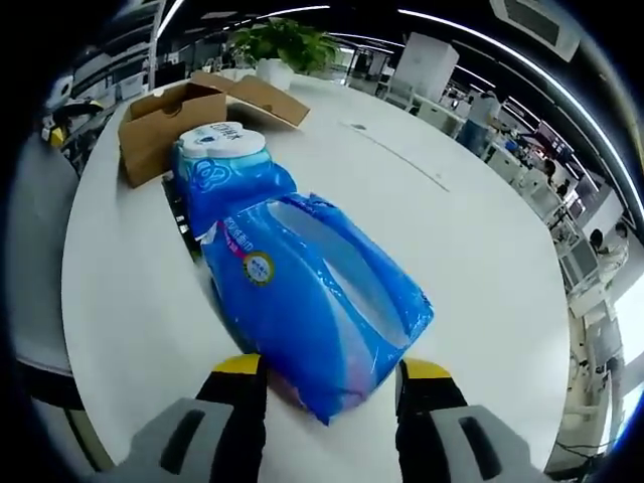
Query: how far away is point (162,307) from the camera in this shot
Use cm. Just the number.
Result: 12.0
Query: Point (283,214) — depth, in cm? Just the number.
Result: 11.6
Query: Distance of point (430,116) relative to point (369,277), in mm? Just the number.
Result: 3282
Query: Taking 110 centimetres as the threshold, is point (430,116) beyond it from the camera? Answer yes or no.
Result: Yes
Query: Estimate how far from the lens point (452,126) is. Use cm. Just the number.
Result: 228.0
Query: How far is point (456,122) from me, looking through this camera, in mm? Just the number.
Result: 2209
